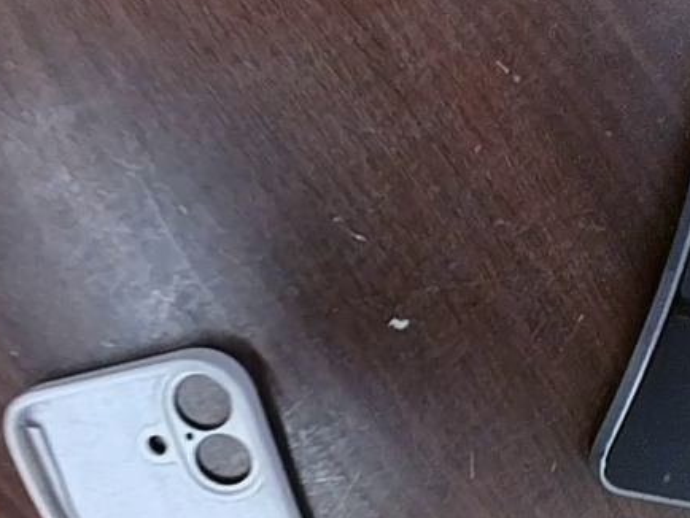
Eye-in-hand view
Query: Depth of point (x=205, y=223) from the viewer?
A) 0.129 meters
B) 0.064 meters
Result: A
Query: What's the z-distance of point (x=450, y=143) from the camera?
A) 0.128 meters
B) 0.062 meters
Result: A
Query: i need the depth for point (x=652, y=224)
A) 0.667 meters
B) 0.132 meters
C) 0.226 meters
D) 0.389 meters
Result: B
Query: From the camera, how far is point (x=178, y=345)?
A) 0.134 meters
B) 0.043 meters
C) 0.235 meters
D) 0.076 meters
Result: A
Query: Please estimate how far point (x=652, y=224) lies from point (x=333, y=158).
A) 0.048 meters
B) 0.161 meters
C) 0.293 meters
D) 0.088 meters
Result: D
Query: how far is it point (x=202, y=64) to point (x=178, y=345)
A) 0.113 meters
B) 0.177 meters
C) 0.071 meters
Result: C
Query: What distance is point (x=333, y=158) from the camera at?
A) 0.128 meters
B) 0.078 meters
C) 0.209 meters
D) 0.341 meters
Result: A
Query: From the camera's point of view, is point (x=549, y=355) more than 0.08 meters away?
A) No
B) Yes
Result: B
